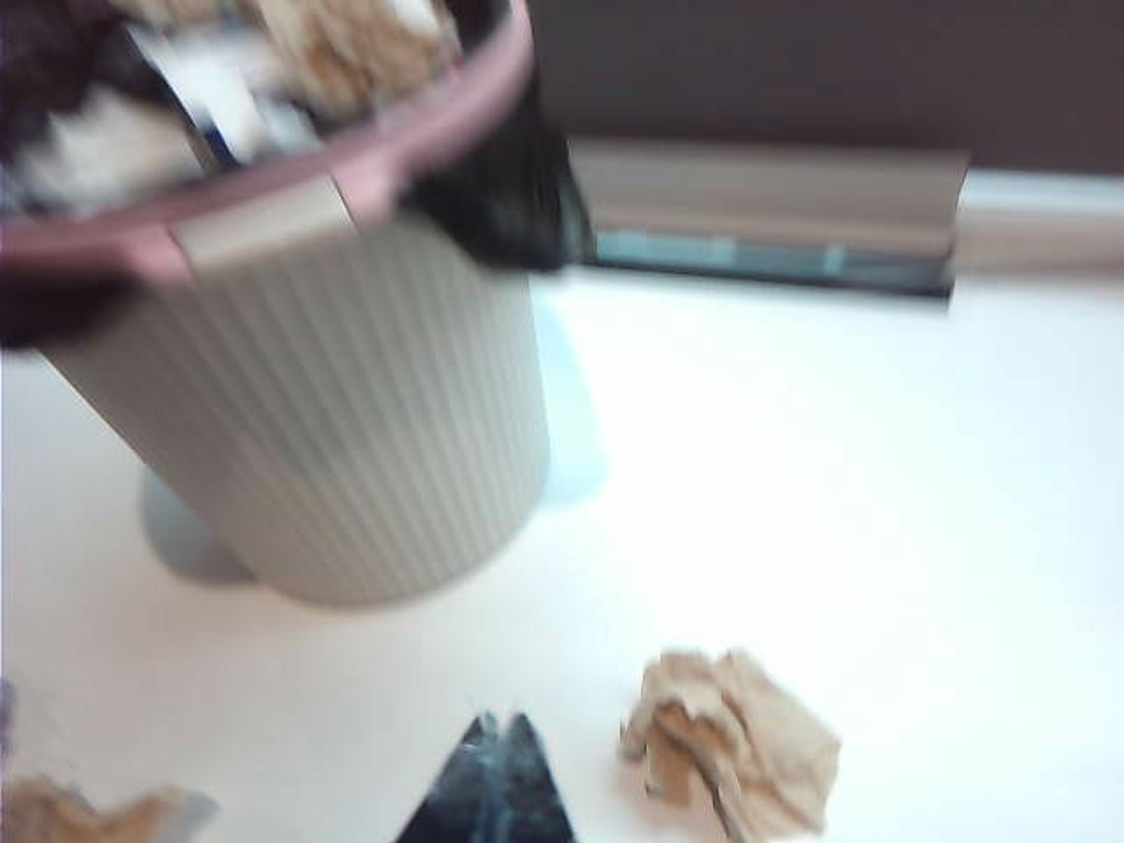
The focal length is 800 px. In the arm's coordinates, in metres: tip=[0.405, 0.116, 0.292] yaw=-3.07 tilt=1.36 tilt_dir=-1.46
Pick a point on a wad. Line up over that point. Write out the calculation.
Wad: pixel (734, 738)
Spot straight below the gripper: below the picture
Offset right in the picture ≈ 0.032 m
Offset up in the picture ≈ 0.099 m
Picture right, in the arm's axes = (cos(yaw), sin(yaw)) = (cos(-3.07), sin(-3.07)) = (-0.997, -0.072)
Picture up, in the arm's axes = (-sin(yaw), cos(yaw)) = (0.072, -0.997)
Move = offset right × picture right + offset up × picture up = 0.032 × (-0.997, -0.072) + 0.099 × (0.072, -0.997) = (-0.025, -0.101) m
New position = tip + move = (0.405, 0.116) + (-0.025, -0.101) = (0.380, 0.015) m
Length of the move = √((-0.025)² + (-0.101)²) = 0.104 m
Lined up before the move (within 0.02 m)? 0.104 ≥ 0.02, so no
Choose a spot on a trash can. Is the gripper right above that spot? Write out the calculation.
Trash can: pixel (301, 403)
Spot straight below the gripper: below the picture
Offset right in the picture ≈ -0.110 m
Offset up in the picture ≈ 0.171 m
Picture right, in the arm's axes = (cos(yaw), sin(yaw)) = (cos(-3.07), sin(-3.07)) = (-0.997, -0.072)
Picture up, in the arm's axes = (-sin(yaw), cos(yaw)) = (0.072, -0.997)
Move = offset right × picture right + offset up × picture up = -0.110 × (-0.997, -0.072) + 0.171 × (0.072, -0.997) = (0.122, -0.163) m
New position = tip + move = (0.405, 0.116) + (0.122, -0.163) = (0.527, -0.047) m
Length of the move = √(0.122² + (-0.163)²) = 0.204 m
Lined up (within 0.02 m)? 0.204 ≥ 0.02, so no
